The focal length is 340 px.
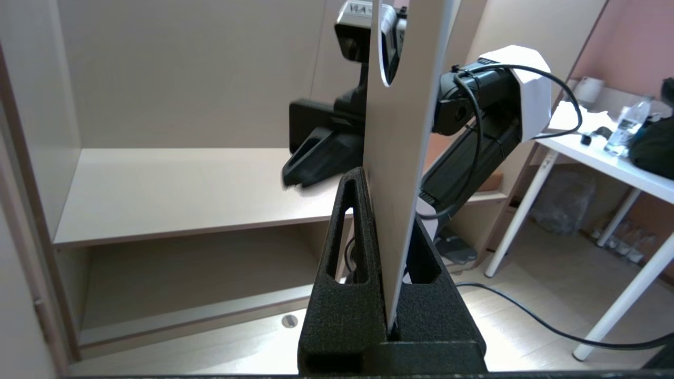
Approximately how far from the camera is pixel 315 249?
4.199 feet

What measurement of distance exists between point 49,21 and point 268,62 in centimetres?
53.3

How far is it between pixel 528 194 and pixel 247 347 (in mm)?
1134

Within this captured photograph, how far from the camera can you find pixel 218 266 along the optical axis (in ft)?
3.779

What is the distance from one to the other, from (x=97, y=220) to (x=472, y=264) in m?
1.342

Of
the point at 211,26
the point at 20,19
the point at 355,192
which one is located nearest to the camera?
the point at 355,192

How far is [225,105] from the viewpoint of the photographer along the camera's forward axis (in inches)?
43.43

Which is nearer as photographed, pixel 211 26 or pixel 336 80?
pixel 211 26

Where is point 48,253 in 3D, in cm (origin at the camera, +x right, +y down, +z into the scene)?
(-58.3, 12.0, 69.8)

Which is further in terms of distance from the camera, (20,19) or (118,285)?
(118,285)

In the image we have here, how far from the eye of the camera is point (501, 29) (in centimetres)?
130.5

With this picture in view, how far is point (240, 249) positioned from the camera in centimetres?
124.3

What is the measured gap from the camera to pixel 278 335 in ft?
3.487

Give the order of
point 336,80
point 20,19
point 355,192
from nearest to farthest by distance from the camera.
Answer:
point 355,192, point 20,19, point 336,80

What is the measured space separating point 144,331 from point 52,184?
0.440 m

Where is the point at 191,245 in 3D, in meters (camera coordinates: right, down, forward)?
(-0.501, 0.176, 1.198)

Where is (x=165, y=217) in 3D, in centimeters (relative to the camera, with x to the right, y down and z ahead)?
(-41.4, 5.5, 83.9)

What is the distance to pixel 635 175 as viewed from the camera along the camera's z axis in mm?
1003

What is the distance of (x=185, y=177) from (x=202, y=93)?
269mm

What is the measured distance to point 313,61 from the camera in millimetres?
1149

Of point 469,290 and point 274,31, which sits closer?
point 274,31

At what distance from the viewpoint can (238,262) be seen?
3.894 ft

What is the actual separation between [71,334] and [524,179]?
150.6 centimetres
